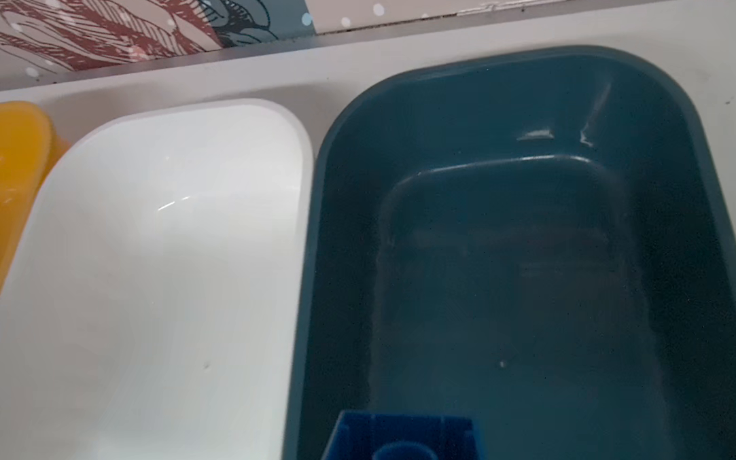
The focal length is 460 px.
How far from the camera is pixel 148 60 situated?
0.443 m

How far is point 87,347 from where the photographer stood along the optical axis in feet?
0.901

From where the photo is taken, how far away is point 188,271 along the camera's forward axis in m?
0.294

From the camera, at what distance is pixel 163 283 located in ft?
0.973

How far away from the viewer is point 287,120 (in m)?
0.239

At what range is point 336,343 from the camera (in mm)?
206

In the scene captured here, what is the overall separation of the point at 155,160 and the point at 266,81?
10.5cm

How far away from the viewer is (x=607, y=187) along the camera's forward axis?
0.774ft

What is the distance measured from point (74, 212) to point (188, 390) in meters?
0.117

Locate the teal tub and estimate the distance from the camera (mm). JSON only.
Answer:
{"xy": [668, 288], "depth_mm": 192}

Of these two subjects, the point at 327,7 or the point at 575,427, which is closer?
the point at 575,427

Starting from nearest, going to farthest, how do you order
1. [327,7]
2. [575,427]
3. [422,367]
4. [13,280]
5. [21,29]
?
[575,427] < [422,367] < [13,280] < [327,7] < [21,29]

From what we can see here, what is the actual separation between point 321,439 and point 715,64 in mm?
287

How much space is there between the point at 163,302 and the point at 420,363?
0.166m

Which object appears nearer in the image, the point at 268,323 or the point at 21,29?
the point at 268,323

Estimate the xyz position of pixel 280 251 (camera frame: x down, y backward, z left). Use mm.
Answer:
(13, -281, 52)

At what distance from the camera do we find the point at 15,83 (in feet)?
1.617

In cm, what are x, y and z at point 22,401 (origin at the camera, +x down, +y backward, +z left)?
(8.2, -23.9, 17.3)
